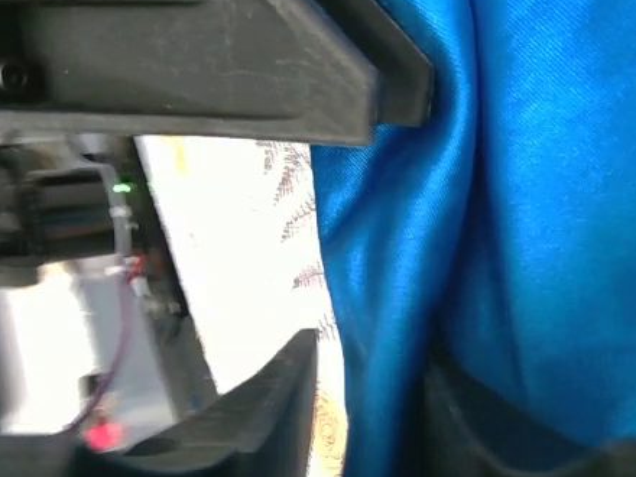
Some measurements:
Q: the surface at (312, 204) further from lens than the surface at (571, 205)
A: Yep.
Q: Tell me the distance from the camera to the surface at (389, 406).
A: 11.8 cm.
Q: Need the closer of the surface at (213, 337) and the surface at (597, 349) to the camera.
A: The surface at (597, 349).
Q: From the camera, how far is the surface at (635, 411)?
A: 9.6 cm.
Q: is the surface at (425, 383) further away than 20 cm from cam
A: Nope.
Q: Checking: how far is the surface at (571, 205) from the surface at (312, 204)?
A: 10.3 cm.
